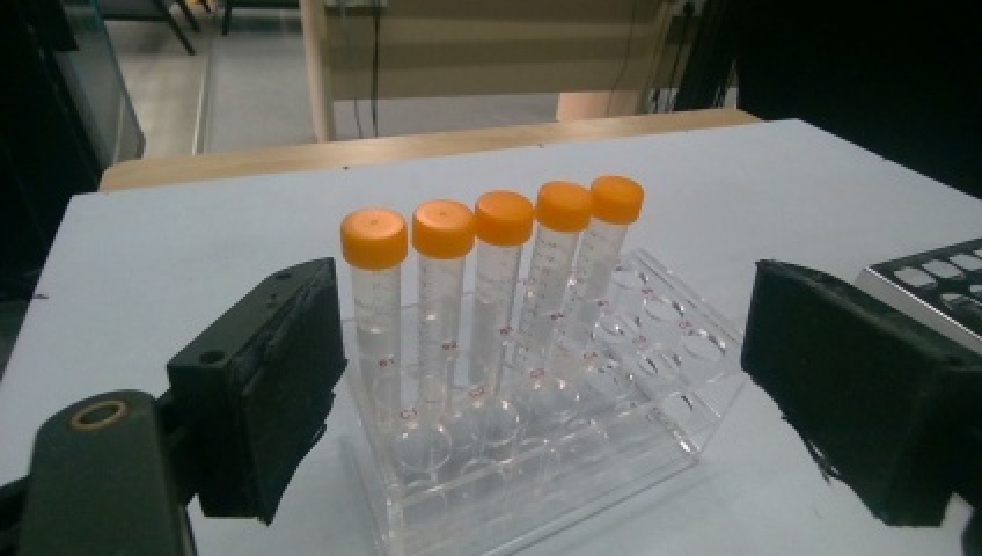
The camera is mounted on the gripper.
<question>I'd like to know the width of the orange screw cap near column 503, row 209.</question>
<answer>2.0cm.</answer>
<question>How far is the orange screw cap near column 503, row 209 from me, looking through this camera?
(A) 61.6cm (B) 17.3cm (C) 32.7cm (D) 116.3cm</question>
<answer>B</answer>
